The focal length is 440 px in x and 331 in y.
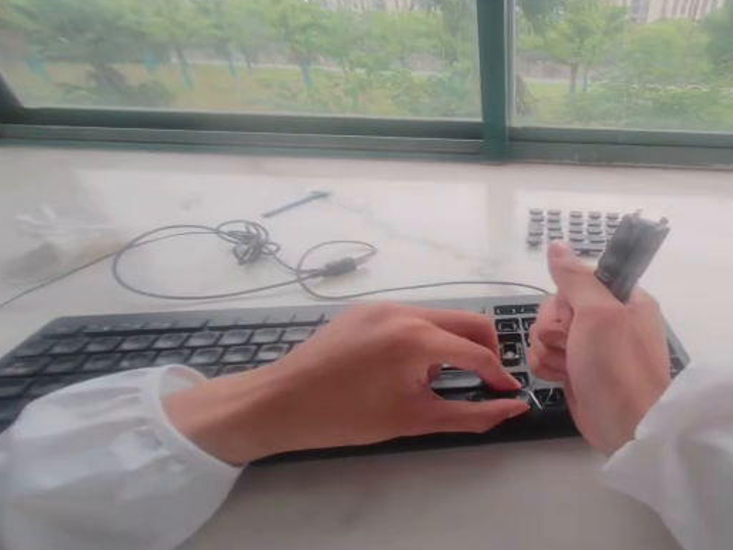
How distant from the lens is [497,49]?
0.595 metres

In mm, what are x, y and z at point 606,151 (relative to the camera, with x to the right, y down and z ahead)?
(401, -289, 675)

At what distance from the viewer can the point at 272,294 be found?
42.2 centimetres

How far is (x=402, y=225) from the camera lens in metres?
0.526

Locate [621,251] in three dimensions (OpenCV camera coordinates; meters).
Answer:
(0.113, -0.015, 0.177)

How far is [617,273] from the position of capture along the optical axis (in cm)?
18.0

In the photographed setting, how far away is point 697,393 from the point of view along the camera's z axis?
0.447ft

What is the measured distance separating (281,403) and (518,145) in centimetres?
69.7

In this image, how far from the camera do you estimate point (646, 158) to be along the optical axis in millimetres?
648

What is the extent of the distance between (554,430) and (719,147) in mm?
736

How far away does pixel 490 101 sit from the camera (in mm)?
664

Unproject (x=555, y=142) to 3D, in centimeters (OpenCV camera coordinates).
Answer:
(31.8, -31.1, 71.3)

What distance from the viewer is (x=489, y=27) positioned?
0.584m

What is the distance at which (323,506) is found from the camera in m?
0.221
